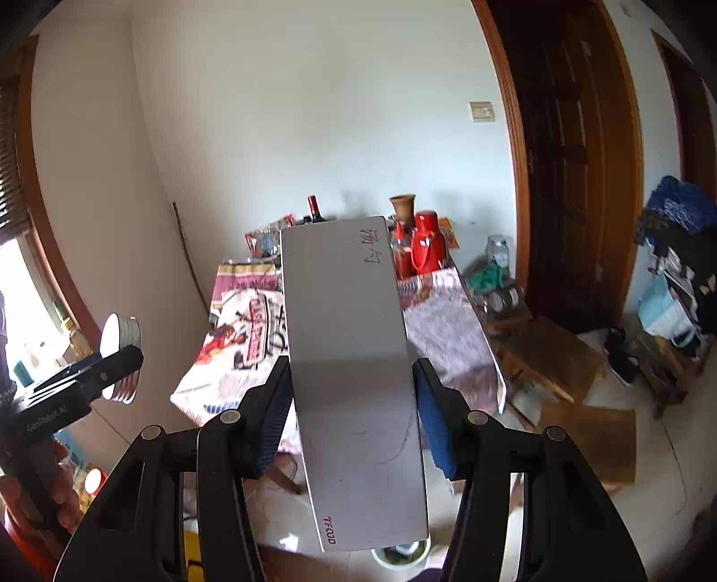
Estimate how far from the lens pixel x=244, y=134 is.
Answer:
Around 882 millimetres.
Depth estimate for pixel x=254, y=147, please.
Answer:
Maybe 910 millimetres.
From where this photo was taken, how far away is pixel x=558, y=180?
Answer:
I'd estimate 1306 millimetres.
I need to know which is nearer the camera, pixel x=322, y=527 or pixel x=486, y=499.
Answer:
Pixel x=486, y=499 is nearer the lens.
